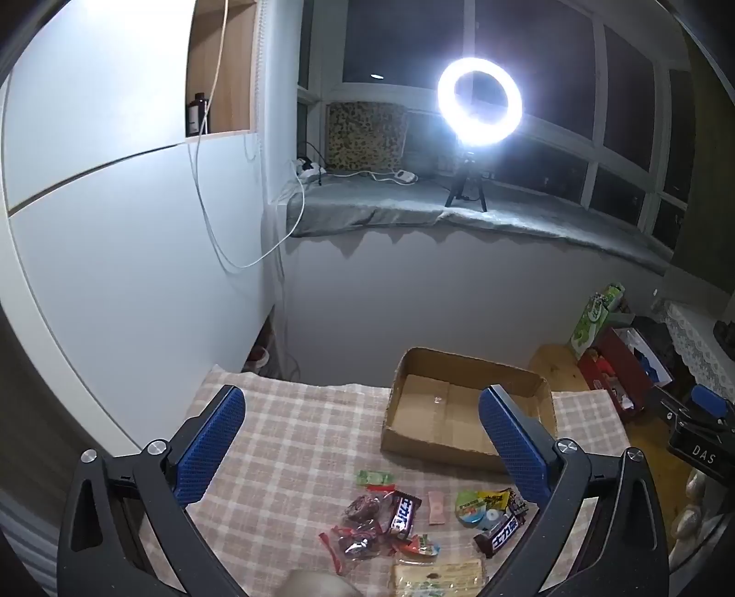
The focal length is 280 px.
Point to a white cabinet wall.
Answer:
(115,230)

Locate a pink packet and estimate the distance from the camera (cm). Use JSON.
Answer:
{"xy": [435, 508], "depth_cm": 29.1}

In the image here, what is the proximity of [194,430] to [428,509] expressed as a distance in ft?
1.131

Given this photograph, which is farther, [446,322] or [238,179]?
[446,322]

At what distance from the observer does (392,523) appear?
25.3cm

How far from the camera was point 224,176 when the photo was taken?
18.31 inches

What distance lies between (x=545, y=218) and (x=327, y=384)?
102.8 centimetres

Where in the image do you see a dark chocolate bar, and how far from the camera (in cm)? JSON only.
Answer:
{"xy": [404, 515], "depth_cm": 26.7}

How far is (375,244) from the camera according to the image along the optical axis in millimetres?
753

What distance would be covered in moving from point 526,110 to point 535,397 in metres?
1.476

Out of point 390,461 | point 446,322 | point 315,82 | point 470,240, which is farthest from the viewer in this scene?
point 315,82

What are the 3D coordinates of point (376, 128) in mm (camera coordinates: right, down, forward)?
(66, -823, 1136)

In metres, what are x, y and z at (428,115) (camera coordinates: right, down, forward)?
(0.316, -0.906, 1.109)

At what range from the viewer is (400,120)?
3.638 ft

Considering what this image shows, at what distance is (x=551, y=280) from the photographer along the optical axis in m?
0.769

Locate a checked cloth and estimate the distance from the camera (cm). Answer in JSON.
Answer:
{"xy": [294, 441], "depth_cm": 37.2}

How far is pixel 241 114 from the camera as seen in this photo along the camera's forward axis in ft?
1.754

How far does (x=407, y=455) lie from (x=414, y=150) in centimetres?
128.3

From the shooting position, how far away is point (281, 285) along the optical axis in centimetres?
83.7

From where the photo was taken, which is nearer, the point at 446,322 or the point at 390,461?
the point at 390,461

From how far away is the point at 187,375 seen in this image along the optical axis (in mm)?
404

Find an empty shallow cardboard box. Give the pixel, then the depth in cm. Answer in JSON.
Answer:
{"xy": [441, 413], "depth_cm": 41.8}

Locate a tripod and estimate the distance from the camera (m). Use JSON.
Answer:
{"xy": [469, 167], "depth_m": 0.718}
